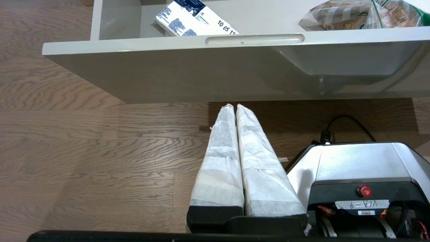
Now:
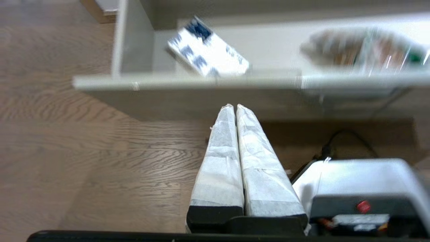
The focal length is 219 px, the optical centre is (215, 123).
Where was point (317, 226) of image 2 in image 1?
[315, 213]
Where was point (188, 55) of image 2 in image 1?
[179, 30]
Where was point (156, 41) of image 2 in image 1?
[143, 16]
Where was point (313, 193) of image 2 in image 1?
[312, 179]
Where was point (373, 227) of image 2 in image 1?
[373, 213]
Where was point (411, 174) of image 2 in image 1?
[412, 158]
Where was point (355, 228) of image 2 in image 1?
[355, 213]
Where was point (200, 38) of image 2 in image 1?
[191, 12]
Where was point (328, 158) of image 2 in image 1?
[327, 143]
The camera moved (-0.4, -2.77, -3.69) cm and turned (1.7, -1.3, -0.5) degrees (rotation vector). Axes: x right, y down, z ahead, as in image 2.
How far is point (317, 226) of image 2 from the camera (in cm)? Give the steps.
In image 1: (315, 213)
Lens distortion: small
Without the rotation = (315, 213) rotated by (-1.7, 1.3, 0.5) degrees = (322, 223)
Disparity in x = 322 - 317 = 5 px, too small to triangulate
Depth by eye: about 59.5 cm
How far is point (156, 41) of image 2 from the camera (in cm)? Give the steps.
In image 1: (143, 16)
Lens distortion: small
Without the rotation = (143, 16) rotated by (-1.7, 1.3, 0.5) degrees = (150, 24)
Disparity in y = 24 - 41 = -17 px
Pixels from centre = 24 - 123 = -99 px
Depth = (focal length * move down - pixels from centre * move ahead) / disparity = (219 * (-2.77) - (-99) * (-3.69)) / (-17) = (-606.63 - 365.31) / (-17) = -971.94 / (-17) = 57.2 cm
